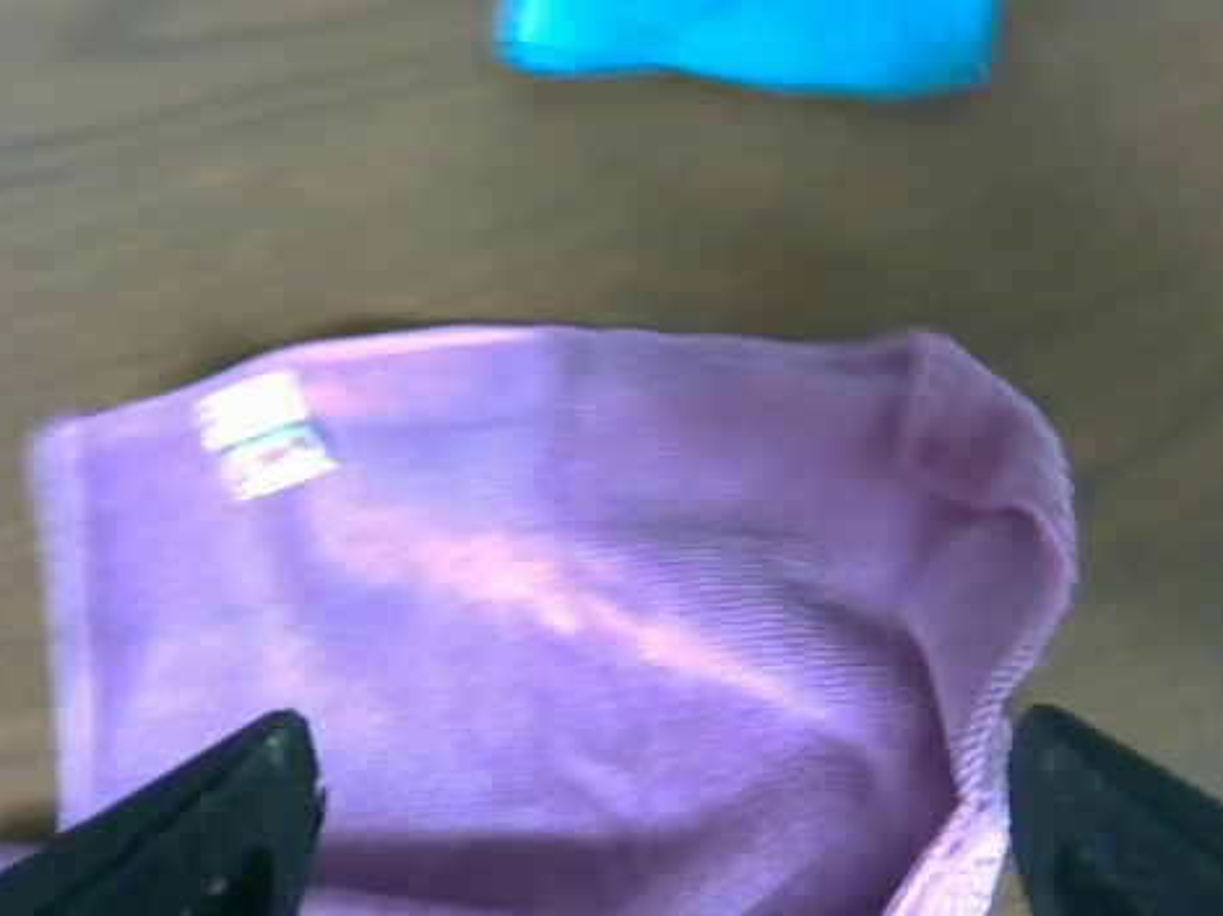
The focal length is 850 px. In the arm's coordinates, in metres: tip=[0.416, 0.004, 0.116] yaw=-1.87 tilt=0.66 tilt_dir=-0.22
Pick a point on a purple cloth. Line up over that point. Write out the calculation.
Purple cloth: at (644, 610)
Where the gripper would land: (681, 715)
Offset right in the image ≈ -0.009 m
Offset up in the image ≈ 0.026 m
Image right, in the arm's axes = (cos(yaw), sin(yaw)) = (cos(-1.87), sin(-1.87)) = (-0.295, -0.956)
Image up, in the arm's axes = (-sin(yaw), cos(yaw)) = (0.956, -0.295)
Move = offset right * image right + offset up * image up = -0.009 * (-0.295, -0.956) + 0.026 * (0.956, -0.295) = (0.028, 0.001) m
Target = tip + move = (0.416, 0.004) + (0.028, 0.001) = (0.444, 0.005) m
Distance to move = sqrt(0.028^2 + 0.001^2) = 0.028 m
Lined up before the move (within 0.02 m)? 0.028 >= 0.02, so no
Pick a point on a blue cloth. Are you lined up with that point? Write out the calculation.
Blue cloth: at (805, 48)
Where the gripper would land: (681, 715)
Offset right in the image ≈ 0.037 m
Offset up in the image ≈ 0.186 m
Image right, in the arm's axes = (cos(yaw), sin(yaw)) = (cos(-1.87), sin(-1.87)) = (-0.295, -0.956)
Image up, in the arm's axes = (-sin(yaw), cos(yaw)) = (0.956, -0.295)
Move = offset right * image right + offset up * image up = 0.037 * (-0.295, -0.956) + 0.186 * (0.956, -0.295) = (0.167, -0.090) m
Target = tip + move = (0.416, 0.004) + (0.167, -0.090) = (0.583, -0.086) m
Distance to move = sqrt(0.167^2 + (-0.090)^2) = 0.190 m
Lined up (within 0.02 m)? 0.190 >= 0.02, so no
